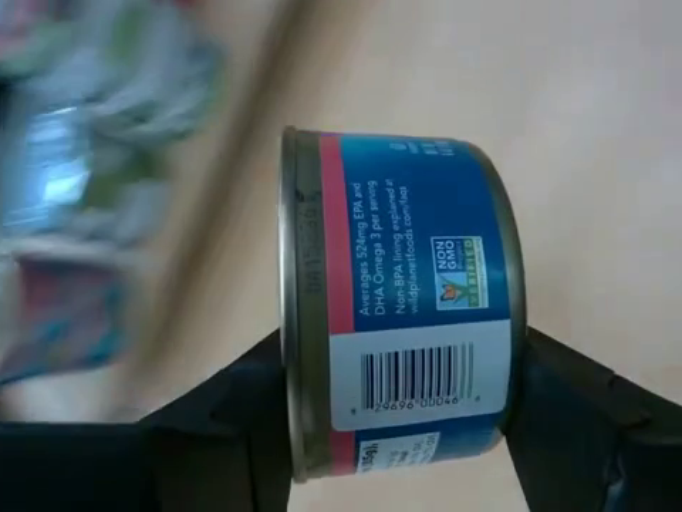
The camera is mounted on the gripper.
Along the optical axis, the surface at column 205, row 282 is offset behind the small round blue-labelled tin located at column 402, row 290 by 27.1cm.
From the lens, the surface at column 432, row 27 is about 29.3cm away.
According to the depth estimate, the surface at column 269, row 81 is 35.3cm from the camera.
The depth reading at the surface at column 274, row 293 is 31.9cm.
